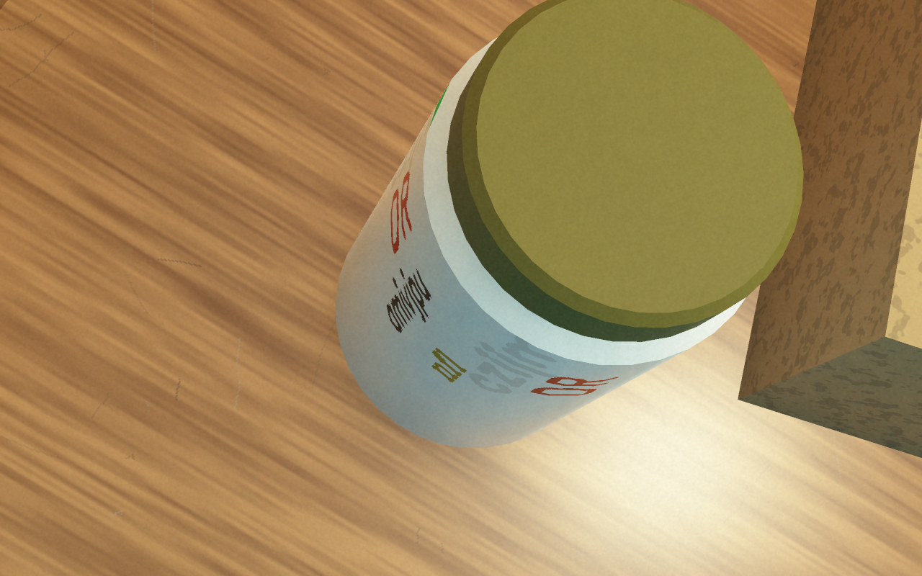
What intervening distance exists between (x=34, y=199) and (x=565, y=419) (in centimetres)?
13.9

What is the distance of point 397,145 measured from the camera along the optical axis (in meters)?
0.37

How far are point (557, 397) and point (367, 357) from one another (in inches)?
2.30

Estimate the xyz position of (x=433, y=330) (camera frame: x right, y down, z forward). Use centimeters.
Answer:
(-0.5, 0.8, 28.0)

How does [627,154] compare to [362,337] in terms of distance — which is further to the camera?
[362,337]

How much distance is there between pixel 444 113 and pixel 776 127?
0.06m

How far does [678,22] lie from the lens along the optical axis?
25.3 centimetres

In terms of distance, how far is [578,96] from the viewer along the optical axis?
0.24m

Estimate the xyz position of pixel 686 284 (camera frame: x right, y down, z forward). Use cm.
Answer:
(3.7, -0.1, 24.1)

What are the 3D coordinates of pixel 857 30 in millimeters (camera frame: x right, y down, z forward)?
(102, -66, 375)

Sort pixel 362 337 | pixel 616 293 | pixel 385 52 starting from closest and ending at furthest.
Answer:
pixel 616 293 < pixel 362 337 < pixel 385 52

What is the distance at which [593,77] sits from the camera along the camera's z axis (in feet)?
0.81

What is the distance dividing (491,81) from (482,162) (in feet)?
0.05

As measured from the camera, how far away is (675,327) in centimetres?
24.3

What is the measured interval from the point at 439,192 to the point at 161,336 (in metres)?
0.12

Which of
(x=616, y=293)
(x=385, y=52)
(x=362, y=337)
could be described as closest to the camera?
(x=616, y=293)

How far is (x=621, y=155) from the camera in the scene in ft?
0.80

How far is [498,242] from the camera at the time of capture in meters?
0.24

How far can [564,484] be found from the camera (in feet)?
1.18

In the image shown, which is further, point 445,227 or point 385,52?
point 385,52

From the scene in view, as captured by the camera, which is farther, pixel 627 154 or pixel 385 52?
pixel 385 52

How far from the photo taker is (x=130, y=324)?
1.131ft

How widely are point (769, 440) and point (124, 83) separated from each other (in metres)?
0.19
